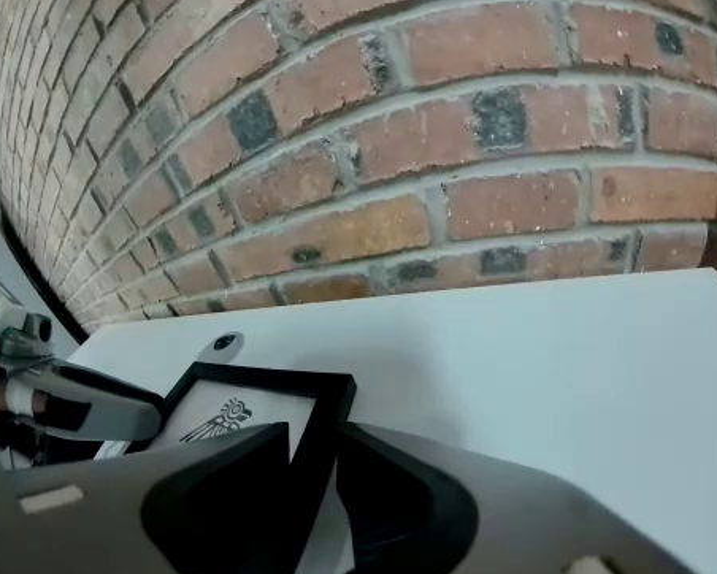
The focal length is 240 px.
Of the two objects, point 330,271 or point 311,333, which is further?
point 330,271

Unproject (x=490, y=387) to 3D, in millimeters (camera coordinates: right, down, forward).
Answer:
(72, 52, 116)

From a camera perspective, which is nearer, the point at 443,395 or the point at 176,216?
the point at 443,395

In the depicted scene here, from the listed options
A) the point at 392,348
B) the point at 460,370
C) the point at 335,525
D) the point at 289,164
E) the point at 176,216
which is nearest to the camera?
the point at 335,525

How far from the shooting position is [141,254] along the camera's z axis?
27.9 cm

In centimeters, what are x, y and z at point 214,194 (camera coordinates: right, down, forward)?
(-14.0, -9.7, 20.8)

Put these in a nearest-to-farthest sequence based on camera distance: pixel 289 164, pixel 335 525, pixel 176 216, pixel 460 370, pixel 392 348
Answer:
pixel 335 525 → pixel 460 370 → pixel 392 348 → pixel 289 164 → pixel 176 216

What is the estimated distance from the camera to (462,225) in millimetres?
188

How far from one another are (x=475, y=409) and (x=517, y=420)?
0.85 inches

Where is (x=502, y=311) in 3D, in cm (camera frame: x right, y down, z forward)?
(10.0, 1.5, 15.8)

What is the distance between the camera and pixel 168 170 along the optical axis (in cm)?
19.9

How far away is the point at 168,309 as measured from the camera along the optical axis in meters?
0.35

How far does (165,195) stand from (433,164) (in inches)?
10.97

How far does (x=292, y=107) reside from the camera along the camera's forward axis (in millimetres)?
157

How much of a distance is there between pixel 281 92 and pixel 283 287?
18.9 centimetres

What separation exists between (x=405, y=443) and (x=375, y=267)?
165mm

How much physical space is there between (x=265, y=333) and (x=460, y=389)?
17.1cm

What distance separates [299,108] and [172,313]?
0.39 meters

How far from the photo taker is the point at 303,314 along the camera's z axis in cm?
22.1

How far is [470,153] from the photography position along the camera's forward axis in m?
0.16

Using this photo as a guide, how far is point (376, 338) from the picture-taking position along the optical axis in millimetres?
170

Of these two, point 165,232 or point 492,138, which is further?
point 165,232

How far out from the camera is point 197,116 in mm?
165
